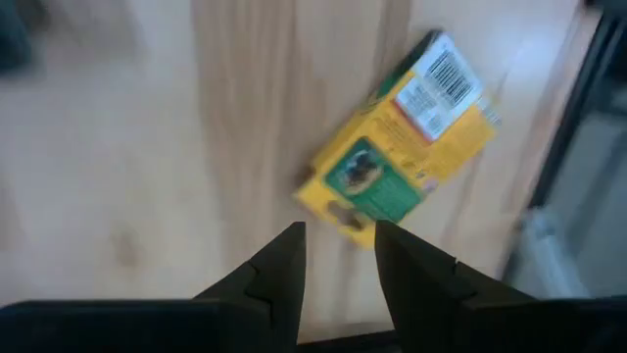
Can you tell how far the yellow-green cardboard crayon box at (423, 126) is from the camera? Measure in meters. 0.177
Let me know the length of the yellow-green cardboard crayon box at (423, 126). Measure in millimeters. 116
